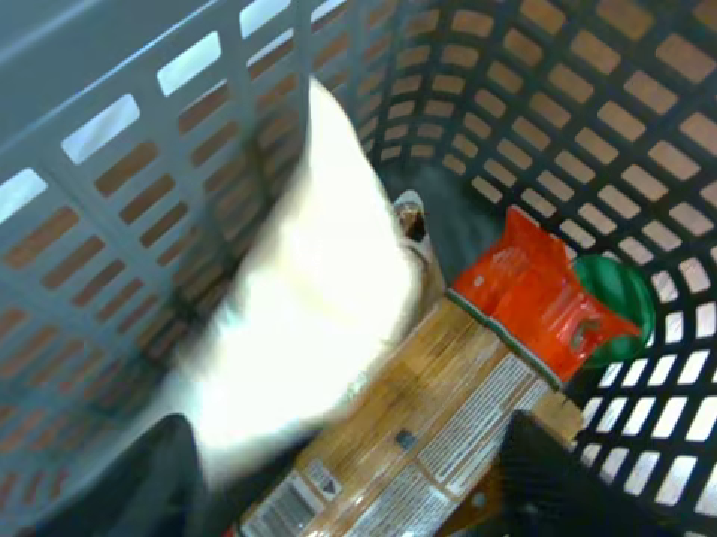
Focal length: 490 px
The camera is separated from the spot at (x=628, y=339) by 28 cm.
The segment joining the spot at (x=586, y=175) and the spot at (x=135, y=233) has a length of 26 cm.
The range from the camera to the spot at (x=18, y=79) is 13 cm.
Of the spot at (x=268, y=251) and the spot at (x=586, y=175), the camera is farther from the spot at (x=586, y=175).
